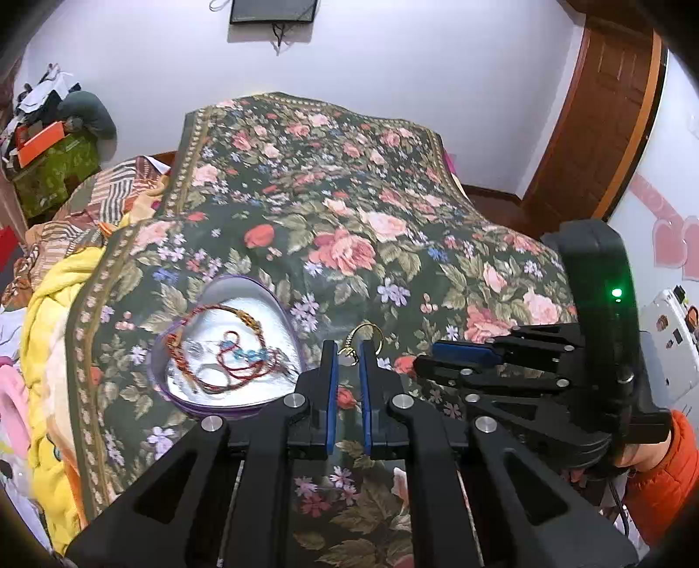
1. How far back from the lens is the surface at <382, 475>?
13.5 centimetres.
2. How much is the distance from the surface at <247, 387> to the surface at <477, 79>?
185.8 centimetres.
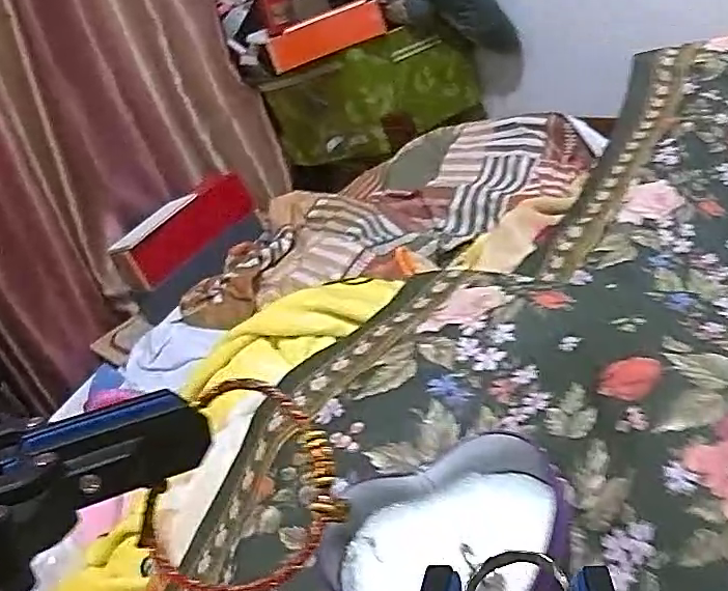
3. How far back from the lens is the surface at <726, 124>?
52.4 centimetres.
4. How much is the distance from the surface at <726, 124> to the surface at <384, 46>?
113.1 centimetres.
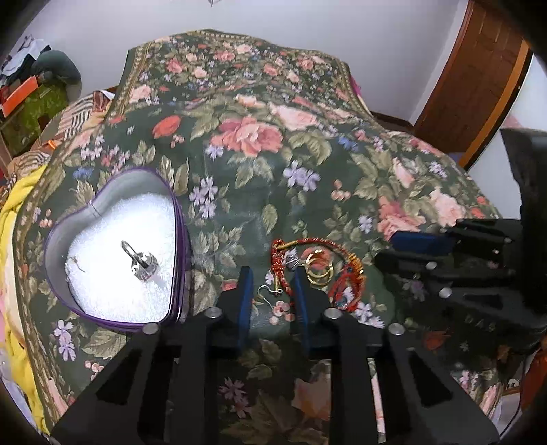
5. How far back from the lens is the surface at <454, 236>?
12.1 centimetres.
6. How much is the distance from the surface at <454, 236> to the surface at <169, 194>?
20.6 centimetres.
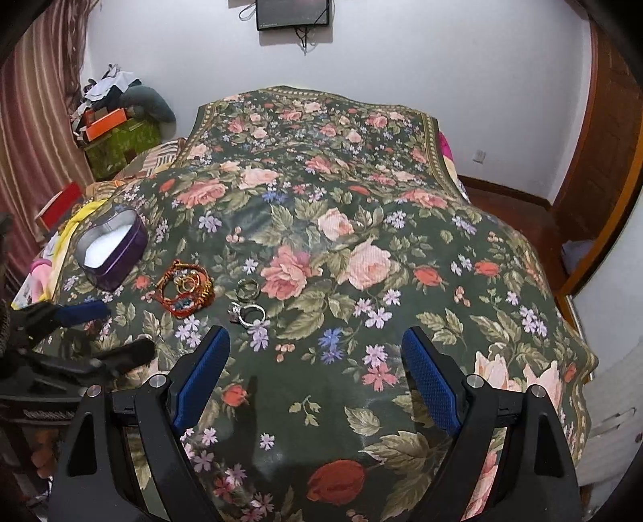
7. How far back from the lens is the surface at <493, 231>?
20.3 centimetres.
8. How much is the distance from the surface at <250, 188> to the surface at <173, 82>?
163.0 centimetres.
